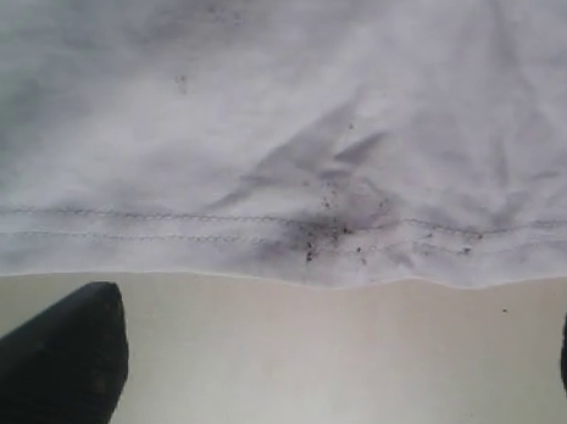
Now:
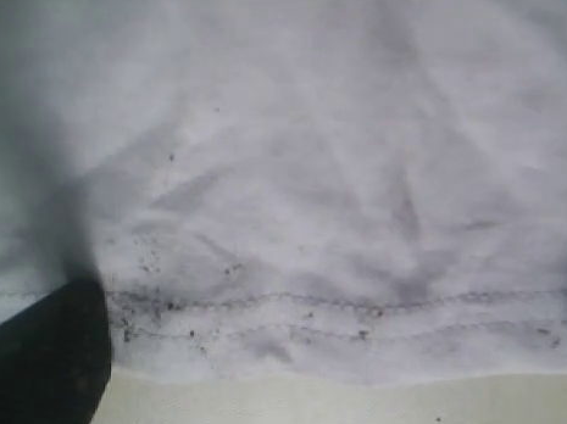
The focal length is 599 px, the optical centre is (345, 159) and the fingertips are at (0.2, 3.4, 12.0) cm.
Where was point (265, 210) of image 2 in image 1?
[407, 162]
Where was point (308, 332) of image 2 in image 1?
[427, 247]
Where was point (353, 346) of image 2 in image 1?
[459, 258]
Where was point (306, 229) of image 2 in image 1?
[434, 177]
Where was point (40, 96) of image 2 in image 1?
[270, 88]
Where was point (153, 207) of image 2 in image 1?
[335, 160]
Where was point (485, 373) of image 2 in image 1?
[543, 276]
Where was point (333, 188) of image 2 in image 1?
[454, 150]
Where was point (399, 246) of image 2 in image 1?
[495, 190]
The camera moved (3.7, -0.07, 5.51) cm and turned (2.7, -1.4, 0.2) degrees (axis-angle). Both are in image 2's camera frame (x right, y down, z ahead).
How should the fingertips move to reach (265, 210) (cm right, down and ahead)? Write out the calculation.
Match in image 1: (407, 162)
Lens distortion: small
Without the rotation = (407, 162) rotated by (-2.7, 1.4, -0.2) degrees = (422, 190)
Parallax in x = 422 − 265 = 157 px
Pixels from centre = 422 − 345 = 77 px
Depth = (focal length × move right − pixels from centre × move ahead) ÷ parallax = (599 × 3.7 − 77 × 5.51) ÷ 157 = (2216.3 − 424.27) ÷ 157 = 1792.03 ÷ 157 = 11.4 cm
Right of the camera = (x − centre x) × depth ÷ focal length = (265 − 345) × 11.4 ÷ 599 = -1.5 cm
Down from the camera = (y − centre y) × depth ÷ focal length = (210 − 159) × 11.4 ÷ 599 = 1.0 cm
From the fingertips = (right, down, depth) − fingertips = (-1.5, 1.0, 11.4) − (0.2, 3.4, 12.0) = (-1.7, -2.4, -0.6) cm
If I closed now, would that point be between the fingertips? no
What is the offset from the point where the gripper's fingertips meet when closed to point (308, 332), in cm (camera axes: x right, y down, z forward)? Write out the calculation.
Match in image 1: (427, 247)
Lens distortion: small
Without the rotation = (427, 247) rotated by (-2.7, 1.4, -0.2) degrees = (443, 276)
Parallax in x = 443 − 308 = 135 px
Pixels from centre = 443 − 345 = 98 px
Depth = (focal length × move right − pixels from centre × move ahead) ÷ parallax = (599 × 3.7 − 98 × 5.51) ÷ 135 = (2216.3 − 539.98) ÷ 135 = 1676.32 ÷ 135 = 12.4 cm
Right of the camera = (x − centre x) × depth ÷ focal length = (308 − 345) × 12.4 ÷ 599 = -0.8 cm
Down from the camera = (y − centre y) × depth ÷ focal length = (332 − 159) × 12.4 ÷ 599 = 3.6 cm
From the fingertips = (right, down, depth) − fingertips = (-0.8, 3.6, 12.4) − (0.2, 3.4, 12.0) = (-1.0, 0.2, 0.4) cm
If I closed now, would that point be between the fingertips? yes
